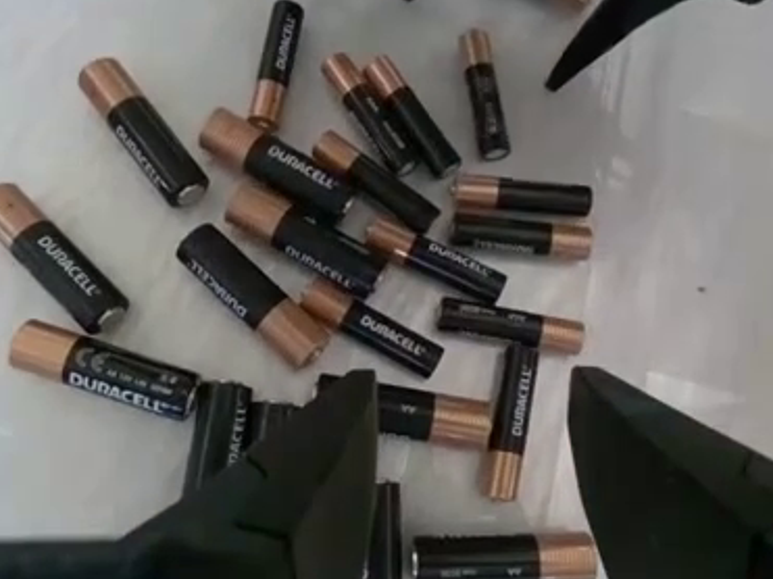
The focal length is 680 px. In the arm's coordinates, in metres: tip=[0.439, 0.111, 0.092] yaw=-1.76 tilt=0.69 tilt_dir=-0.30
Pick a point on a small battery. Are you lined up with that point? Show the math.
Small battery: at (526, 561)
Going straight down, the gripper lands at: (415, 453)
Offset right in the picture ≈ 0.029 m
Offset up in the picture ≈ -0.028 m
Picture right, in the arm's axes = (cos(yaw), sin(yaw)) = (cos(-1.76), sin(-1.76)) = (-0.188, -0.982)
Picture up, in the arm's axes = (-sin(yaw), cos(yaw)) = (0.982, -0.188)
Move = offset right * picture right + offset up * picture up = 0.029 * (-0.188, -0.982) + (-0.028) * (0.982, -0.188) = (-0.033, -0.023) m
Goal = tip + move = (0.439, 0.111) + (-0.033, -0.023) = (0.406, 0.088) m
Distance to move = sqrt((-0.033)^2 + (-0.023)^2) = 0.040 m
Lined up (within 0.02 m)? 0.040 >= 0.02, so no
